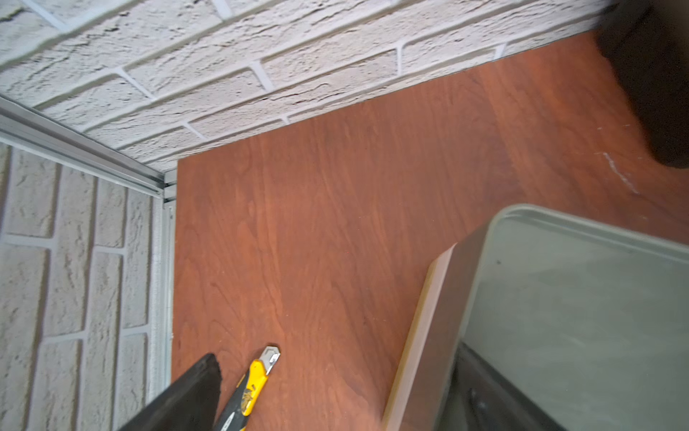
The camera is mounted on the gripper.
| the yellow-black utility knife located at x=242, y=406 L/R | left |
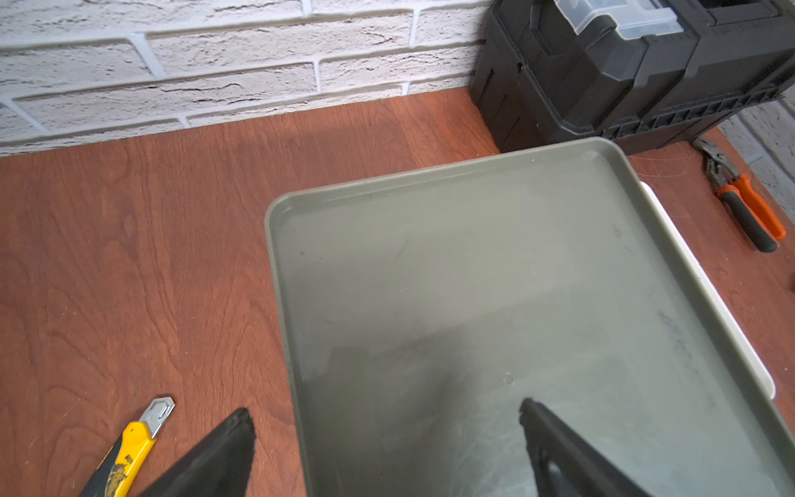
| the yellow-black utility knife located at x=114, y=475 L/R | left |
